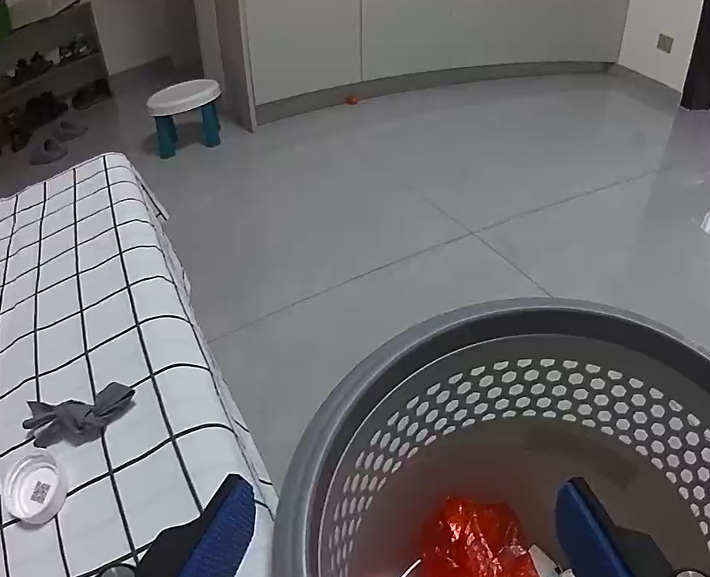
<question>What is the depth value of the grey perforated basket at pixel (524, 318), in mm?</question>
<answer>Roughly 247 millimetres.</answer>
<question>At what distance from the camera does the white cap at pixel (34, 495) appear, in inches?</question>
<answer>Roughly 7.8 inches from the viewpoint.</answer>
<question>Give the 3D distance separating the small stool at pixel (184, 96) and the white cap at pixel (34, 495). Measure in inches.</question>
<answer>Roughly 59.6 inches in a straight line.</answer>
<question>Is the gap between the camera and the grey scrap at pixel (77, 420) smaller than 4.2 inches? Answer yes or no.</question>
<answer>no</answer>
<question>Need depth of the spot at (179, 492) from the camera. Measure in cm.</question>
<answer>19.9 centimetres or so.</answer>
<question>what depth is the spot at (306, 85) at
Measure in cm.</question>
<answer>163.5 centimetres from the camera.</answer>
